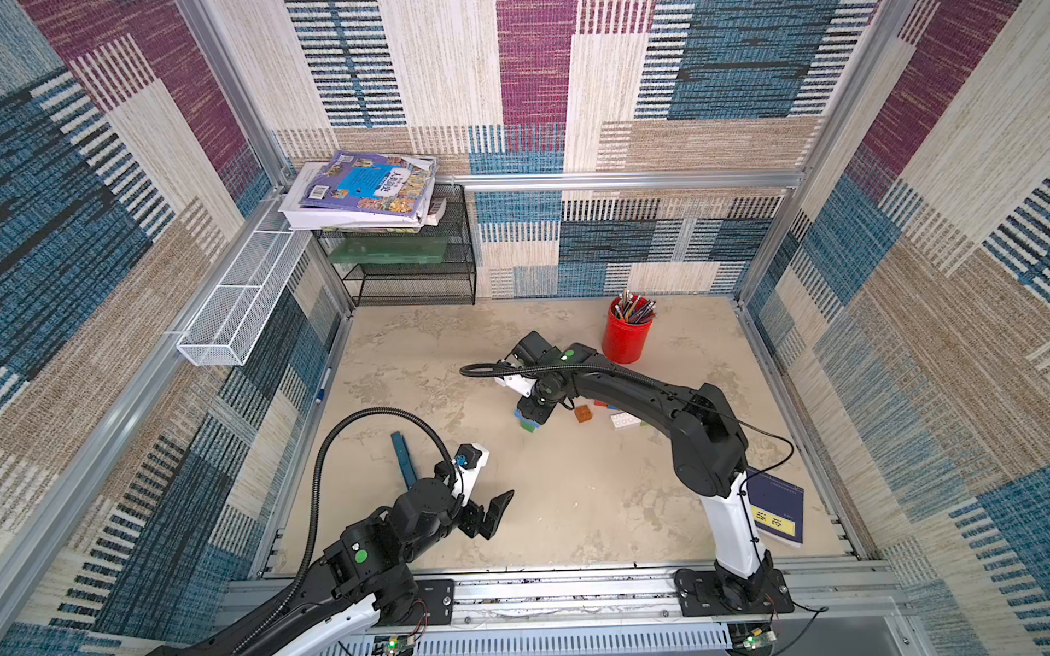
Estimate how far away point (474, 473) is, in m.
0.655
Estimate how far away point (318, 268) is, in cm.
111.7
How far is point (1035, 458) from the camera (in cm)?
54.9
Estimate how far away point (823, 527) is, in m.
0.837
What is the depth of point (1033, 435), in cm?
55.1
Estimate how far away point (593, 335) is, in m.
1.151
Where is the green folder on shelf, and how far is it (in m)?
(342, 250), 1.027 m
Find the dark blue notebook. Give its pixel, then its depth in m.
(778, 507), 0.847 m
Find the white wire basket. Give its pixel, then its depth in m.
(223, 334), 0.711 m
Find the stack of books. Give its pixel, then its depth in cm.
(351, 192), 81.0 cm
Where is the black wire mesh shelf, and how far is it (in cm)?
(430, 263), 96.1 cm
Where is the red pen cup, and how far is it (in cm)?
(629, 319), 104.2 cm
